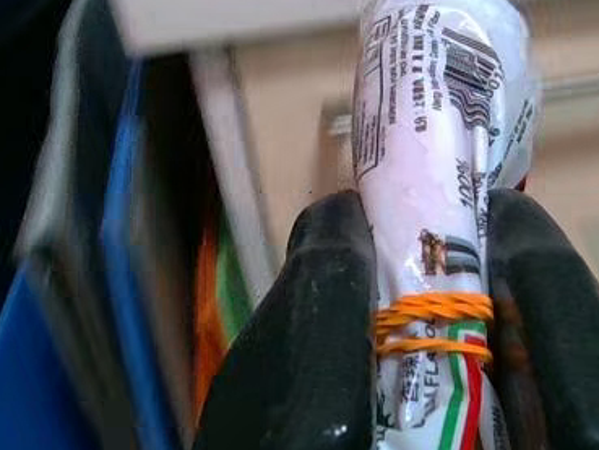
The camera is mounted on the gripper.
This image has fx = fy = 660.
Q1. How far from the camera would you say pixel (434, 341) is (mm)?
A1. about 71 millimeters

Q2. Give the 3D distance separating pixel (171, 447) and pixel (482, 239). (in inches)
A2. about 11.8 inches

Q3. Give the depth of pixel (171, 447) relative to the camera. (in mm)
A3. about 346 millimeters

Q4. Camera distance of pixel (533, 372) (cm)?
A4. about 6.3 centimeters

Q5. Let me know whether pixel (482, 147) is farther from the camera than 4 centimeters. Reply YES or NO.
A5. YES

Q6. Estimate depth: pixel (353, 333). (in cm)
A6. about 6.6 centimeters

